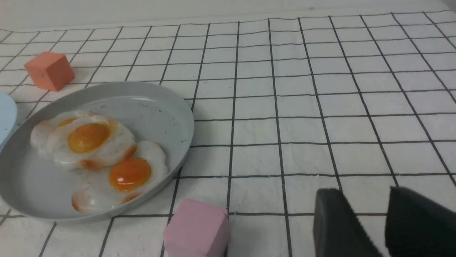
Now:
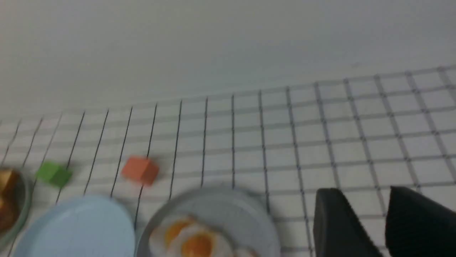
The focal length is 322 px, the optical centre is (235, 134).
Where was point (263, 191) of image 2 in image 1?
[190, 96]
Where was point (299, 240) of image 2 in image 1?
[220, 137]
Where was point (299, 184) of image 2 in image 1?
[233, 92]
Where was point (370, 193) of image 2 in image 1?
[311, 100]
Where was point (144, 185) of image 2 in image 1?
[51, 90]
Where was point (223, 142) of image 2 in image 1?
[157, 59]
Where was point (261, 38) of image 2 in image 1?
out of view
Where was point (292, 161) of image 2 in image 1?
[230, 75]
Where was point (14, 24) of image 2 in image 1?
out of view
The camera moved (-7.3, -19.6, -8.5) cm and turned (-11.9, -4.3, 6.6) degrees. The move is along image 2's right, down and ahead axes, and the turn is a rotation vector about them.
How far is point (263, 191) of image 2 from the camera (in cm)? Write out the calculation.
Match in image 1: (190, 96)
Lens distortion: small
Corrected for the turn = (190, 96) rotated by (11.9, 4.3, -6.6) degrees = (205, 31)
Disparity in y = 31 - 191 = -160 px
Pixels from centre = 31 - 134 = -103 px
Depth = (focal length * move down - pixels from centre * move ahead) / disparity = (322 * (-19.6) - (-103) * (-8.5)) / (-160) = (-6311.2 - 875.5) / (-160) = -7186.7 / (-160) = 44.9 cm
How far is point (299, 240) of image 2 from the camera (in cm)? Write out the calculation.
Match in image 1: (220, 137)
Lens distortion: small
Corrected for the turn = (220, 137) rotated by (11.9, 4.3, -6.6) degrees = (241, 70)
Disparity in y = 70 - 240 = -170 px
Pixels from centre = 70 - 134 = -64 px
Depth = (focal length * move down - pixels from centre * move ahead) / disparity = (322 * (-19.6) - (-64) * (-8.5)) / (-170) = (-6311.2 - 544) / (-170) = -6855.2 / (-170) = 40.3 cm
